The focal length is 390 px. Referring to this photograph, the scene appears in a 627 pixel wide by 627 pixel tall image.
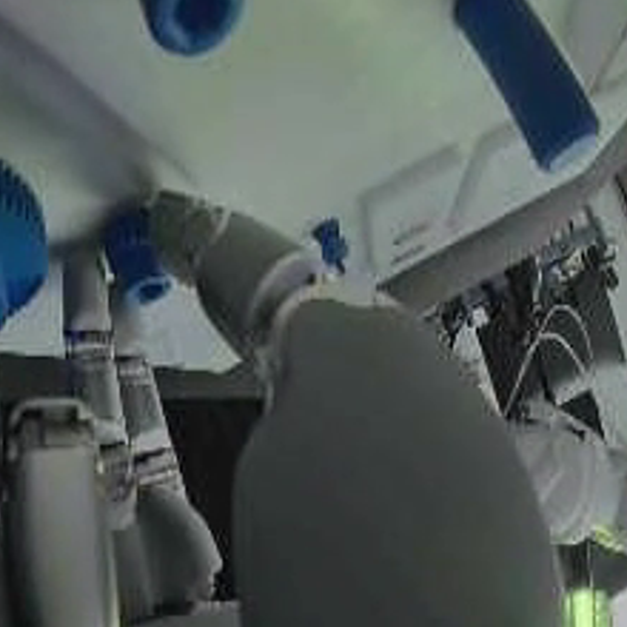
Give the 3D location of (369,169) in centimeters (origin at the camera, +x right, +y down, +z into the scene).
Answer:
(2.4, -4.9, 16.2)

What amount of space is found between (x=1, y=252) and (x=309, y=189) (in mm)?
112

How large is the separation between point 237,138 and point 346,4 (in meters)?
0.043

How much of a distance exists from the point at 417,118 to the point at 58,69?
11.8cm

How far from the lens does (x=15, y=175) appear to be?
0.234ft

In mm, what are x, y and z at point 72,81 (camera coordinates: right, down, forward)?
(-47, -41, 65)

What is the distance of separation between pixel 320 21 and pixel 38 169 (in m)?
0.071

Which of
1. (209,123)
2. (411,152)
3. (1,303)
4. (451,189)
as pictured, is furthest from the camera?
(451,189)

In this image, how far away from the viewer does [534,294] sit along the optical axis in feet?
2.776

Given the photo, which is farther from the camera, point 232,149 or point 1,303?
point 232,149

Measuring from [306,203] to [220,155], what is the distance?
2.35 inches

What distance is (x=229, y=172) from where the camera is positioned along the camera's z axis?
117 millimetres

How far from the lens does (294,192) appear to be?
150 millimetres

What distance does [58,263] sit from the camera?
4.29 inches

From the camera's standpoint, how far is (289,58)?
8.4 cm

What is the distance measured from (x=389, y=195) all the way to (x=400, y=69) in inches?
3.00

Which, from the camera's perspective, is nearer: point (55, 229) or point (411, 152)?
point (55, 229)

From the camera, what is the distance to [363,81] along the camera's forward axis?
0.104 metres

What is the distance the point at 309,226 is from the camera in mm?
185

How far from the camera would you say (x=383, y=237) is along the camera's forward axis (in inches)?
8.63

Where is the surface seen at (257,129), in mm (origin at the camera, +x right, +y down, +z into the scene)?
(-14, -42, 105)

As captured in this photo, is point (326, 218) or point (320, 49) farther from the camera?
point (326, 218)

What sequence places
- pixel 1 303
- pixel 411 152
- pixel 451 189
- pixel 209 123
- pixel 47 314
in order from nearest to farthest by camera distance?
pixel 1 303
pixel 209 123
pixel 47 314
pixel 411 152
pixel 451 189
